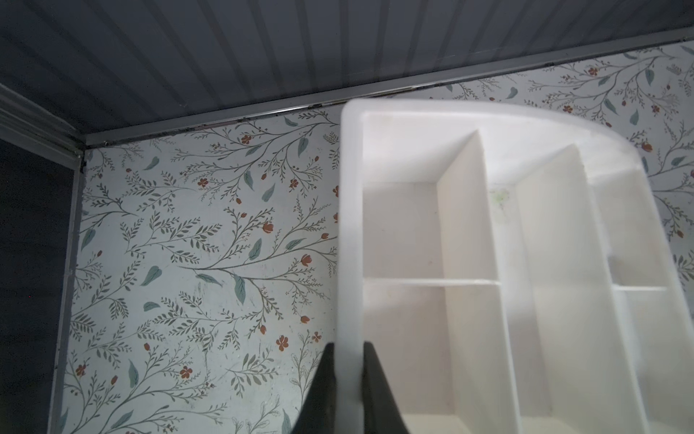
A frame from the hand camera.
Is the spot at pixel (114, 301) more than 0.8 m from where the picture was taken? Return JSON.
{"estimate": false}
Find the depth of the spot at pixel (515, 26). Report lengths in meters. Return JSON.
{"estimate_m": 0.393}
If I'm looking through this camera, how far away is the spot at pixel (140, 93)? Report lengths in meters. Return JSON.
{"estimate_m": 0.378}
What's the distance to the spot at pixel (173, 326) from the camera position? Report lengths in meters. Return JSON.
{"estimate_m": 0.329}
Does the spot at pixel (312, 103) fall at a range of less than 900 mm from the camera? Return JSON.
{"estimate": true}
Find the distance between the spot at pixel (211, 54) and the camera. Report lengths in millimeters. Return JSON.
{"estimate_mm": 344}
